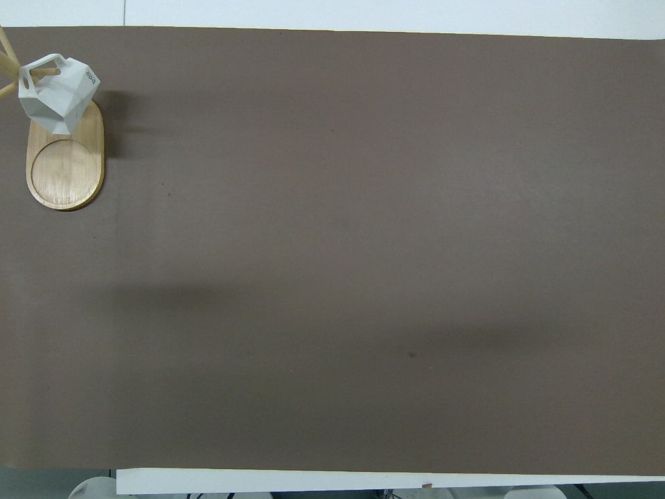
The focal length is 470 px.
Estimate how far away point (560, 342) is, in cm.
84.3
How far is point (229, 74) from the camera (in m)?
0.879
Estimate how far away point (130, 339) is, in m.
0.836
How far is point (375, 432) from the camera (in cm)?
82.1
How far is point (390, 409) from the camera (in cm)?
83.0
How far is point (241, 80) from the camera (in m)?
0.879
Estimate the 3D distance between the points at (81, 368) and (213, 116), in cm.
50.4
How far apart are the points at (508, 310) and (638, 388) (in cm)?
26.8
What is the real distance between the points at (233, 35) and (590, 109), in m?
0.680
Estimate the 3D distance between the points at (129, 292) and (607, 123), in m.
0.928
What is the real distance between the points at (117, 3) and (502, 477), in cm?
111.0
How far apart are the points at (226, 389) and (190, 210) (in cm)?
32.7
